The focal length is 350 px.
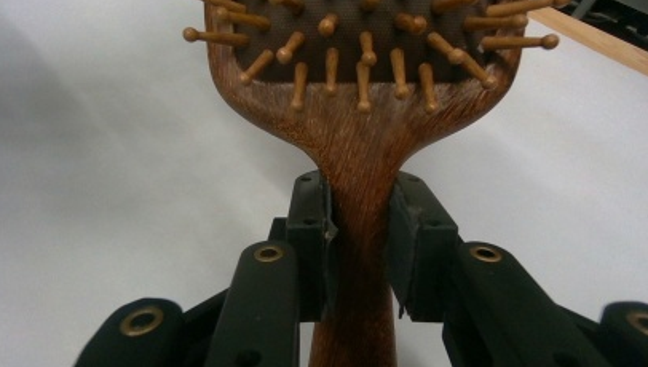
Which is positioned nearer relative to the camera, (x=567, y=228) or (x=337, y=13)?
(x=337, y=13)

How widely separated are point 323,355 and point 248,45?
7.4 centimetres

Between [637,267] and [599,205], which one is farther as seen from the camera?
[599,205]

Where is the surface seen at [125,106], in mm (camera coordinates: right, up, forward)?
(-127, 49, 219)

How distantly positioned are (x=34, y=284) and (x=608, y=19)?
6.794 ft

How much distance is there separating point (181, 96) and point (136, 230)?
99 millimetres

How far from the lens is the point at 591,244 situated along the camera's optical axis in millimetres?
201

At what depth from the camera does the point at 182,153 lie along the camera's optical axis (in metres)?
0.203

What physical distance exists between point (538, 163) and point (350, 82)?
212mm

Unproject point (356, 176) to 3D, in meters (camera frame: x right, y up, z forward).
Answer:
(0.007, 0.002, 0.078)

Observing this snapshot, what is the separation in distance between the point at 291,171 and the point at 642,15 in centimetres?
170.5

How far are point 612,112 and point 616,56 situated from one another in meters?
0.139

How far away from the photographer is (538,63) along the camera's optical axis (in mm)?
304

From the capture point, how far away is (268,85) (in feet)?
0.249

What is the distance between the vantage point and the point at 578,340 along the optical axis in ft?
0.155

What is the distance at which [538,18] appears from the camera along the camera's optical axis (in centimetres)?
38.0

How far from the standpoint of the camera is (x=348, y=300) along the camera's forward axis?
0.081m

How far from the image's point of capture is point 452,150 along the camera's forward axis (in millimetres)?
231

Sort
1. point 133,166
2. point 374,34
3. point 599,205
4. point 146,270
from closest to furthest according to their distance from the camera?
1. point 374,34
2. point 146,270
3. point 133,166
4. point 599,205

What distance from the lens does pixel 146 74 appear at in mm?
237

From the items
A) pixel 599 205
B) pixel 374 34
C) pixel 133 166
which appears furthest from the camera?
pixel 599 205

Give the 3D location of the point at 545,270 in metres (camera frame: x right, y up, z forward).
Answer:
(0.120, -0.047, 0.188)
